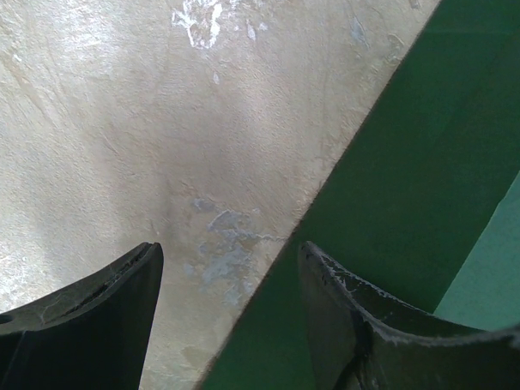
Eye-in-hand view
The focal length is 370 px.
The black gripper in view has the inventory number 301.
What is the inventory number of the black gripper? 301
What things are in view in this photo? A worn, pale surface with patchy marks, a dark green area beside it with a lighter green part, and a black gripper.
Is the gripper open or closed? The gripper is open, with a gap between its fingers.
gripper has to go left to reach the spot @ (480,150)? Nope
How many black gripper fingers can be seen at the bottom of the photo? Two
